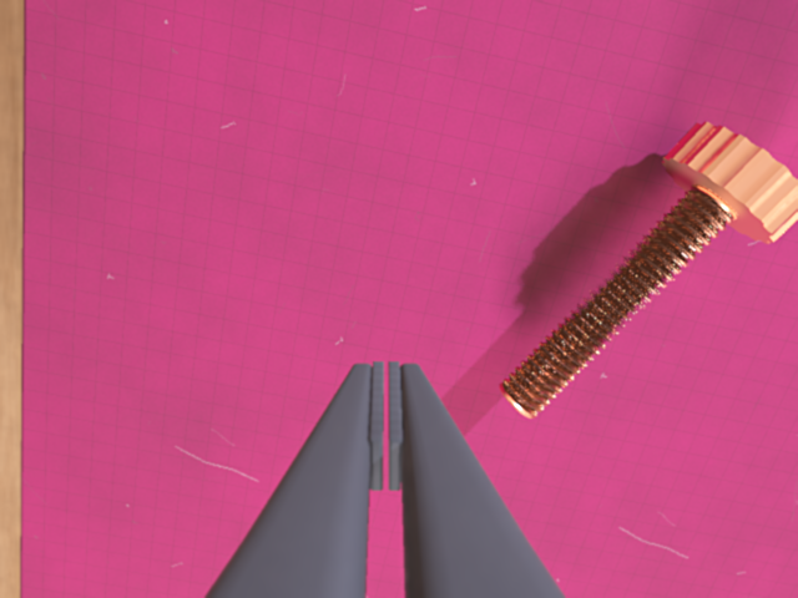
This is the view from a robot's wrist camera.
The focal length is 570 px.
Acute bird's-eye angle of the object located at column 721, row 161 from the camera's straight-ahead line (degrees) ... 40 degrees
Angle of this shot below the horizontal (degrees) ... 71 degrees
